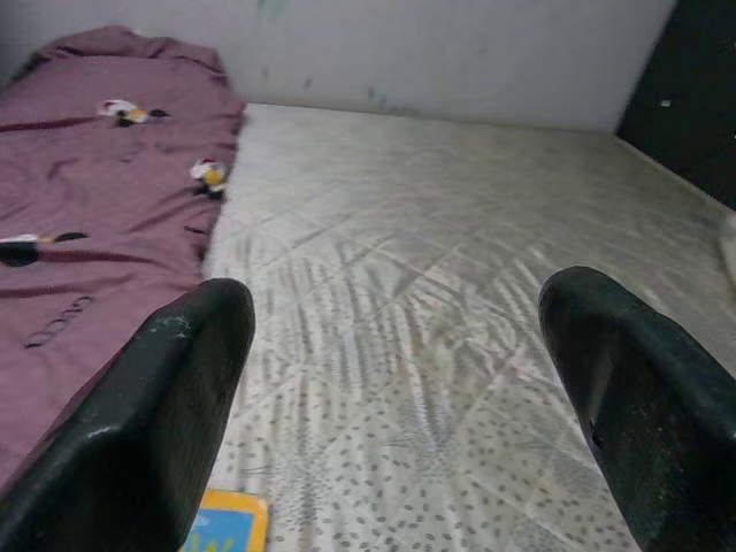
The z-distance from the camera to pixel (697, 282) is 888 millimeters.
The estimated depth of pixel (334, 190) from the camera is 961 millimeters.
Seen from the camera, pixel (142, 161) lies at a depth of 861 millimeters.
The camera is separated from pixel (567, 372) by 92 millimeters.
